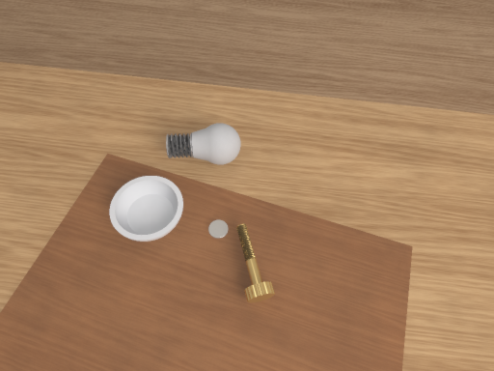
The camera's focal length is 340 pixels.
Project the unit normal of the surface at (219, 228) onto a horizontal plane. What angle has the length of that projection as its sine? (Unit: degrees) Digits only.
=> 0
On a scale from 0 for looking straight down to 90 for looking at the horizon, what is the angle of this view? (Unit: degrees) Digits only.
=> 31
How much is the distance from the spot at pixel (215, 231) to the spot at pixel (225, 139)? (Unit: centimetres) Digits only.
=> 8.9
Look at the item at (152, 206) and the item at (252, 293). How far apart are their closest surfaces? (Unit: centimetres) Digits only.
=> 5.2
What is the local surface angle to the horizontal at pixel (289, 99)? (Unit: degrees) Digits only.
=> 0
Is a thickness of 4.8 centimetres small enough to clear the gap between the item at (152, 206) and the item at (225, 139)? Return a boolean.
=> False
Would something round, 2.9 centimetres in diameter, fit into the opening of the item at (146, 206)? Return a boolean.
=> True
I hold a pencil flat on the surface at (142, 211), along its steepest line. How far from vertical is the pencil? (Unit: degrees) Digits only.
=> 90
